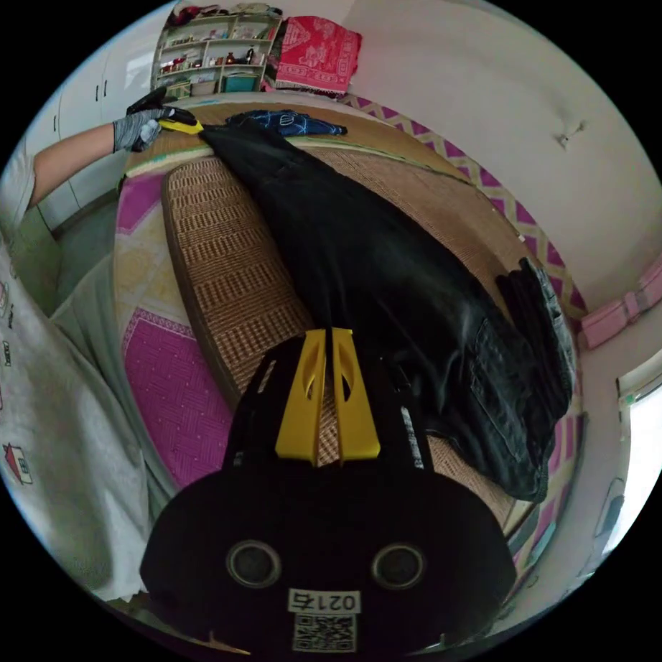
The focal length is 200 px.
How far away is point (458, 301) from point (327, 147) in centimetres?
68.2

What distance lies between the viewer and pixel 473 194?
1.11 meters

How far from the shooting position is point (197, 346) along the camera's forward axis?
0.22 meters

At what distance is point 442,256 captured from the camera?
15.93 inches

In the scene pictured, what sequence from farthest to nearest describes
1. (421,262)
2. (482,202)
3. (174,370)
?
(482,202) → (421,262) → (174,370)

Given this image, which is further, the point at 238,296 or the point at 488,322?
the point at 488,322

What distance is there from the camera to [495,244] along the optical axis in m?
0.72

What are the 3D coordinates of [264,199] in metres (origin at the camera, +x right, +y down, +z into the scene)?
(-0.126, -0.247, 0.331)

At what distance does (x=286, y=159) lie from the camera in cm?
41.7

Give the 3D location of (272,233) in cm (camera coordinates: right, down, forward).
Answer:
(-9.9, -16.3, 31.6)

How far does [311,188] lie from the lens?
374 mm

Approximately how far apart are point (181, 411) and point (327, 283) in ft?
0.79

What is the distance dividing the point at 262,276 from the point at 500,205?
2301 mm

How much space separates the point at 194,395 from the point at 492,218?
169.9cm

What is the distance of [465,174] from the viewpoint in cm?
141.7

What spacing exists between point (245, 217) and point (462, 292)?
1.466 ft

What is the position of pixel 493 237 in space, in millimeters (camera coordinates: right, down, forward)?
(810, -470, 768)

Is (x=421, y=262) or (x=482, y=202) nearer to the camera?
(x=421, y=262)

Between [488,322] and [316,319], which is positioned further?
[488,322]

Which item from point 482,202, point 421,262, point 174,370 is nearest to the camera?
point 174,370

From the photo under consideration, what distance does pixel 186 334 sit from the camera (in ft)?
0.73

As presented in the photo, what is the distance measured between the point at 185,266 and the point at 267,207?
0.584ft

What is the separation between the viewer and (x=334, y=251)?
11.86 inches
